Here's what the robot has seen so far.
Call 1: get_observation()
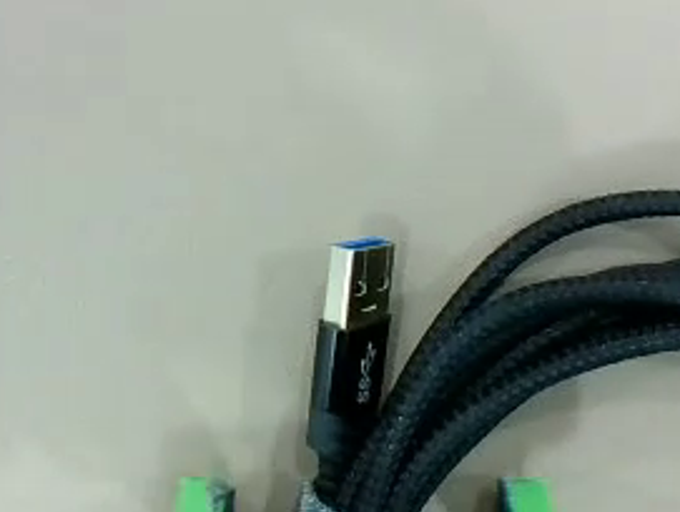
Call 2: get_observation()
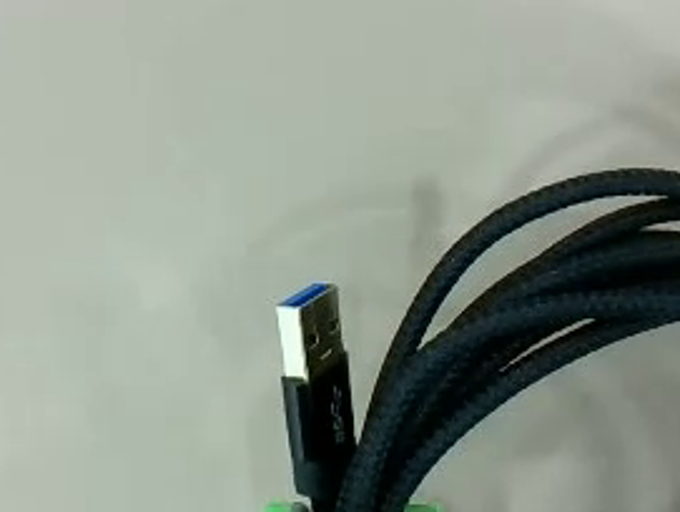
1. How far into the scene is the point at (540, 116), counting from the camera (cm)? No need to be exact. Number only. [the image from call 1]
14
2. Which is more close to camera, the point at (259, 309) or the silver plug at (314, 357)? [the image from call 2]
silver plug at (314, 357)
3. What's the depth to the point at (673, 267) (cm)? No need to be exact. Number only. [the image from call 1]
14
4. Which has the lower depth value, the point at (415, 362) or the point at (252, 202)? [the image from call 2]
point at (415, 362)
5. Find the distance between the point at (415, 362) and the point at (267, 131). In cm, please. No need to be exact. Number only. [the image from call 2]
7
